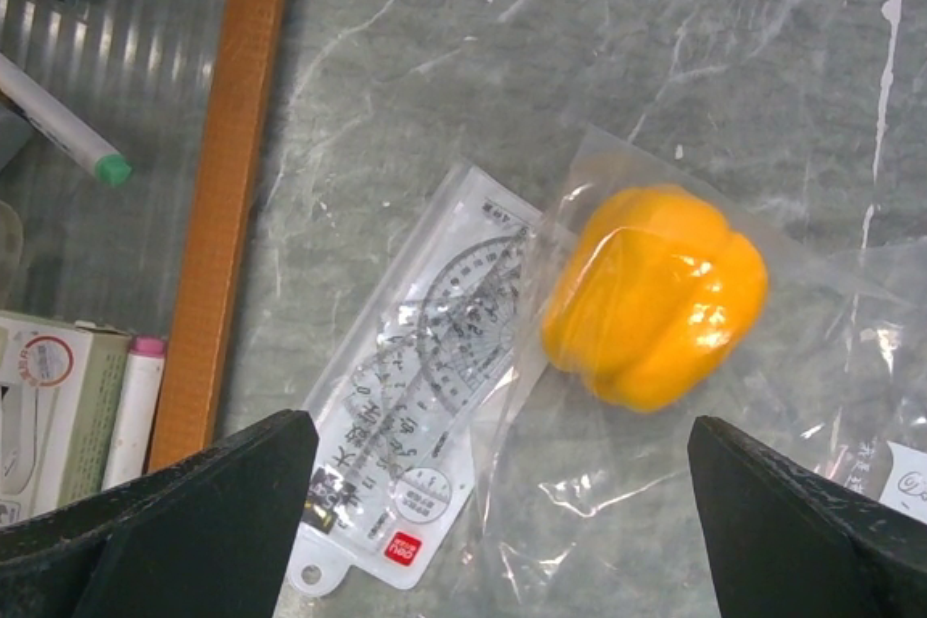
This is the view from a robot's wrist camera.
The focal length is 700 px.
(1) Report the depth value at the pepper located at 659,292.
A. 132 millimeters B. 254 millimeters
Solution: B
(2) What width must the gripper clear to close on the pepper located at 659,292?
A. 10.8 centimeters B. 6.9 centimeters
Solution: B
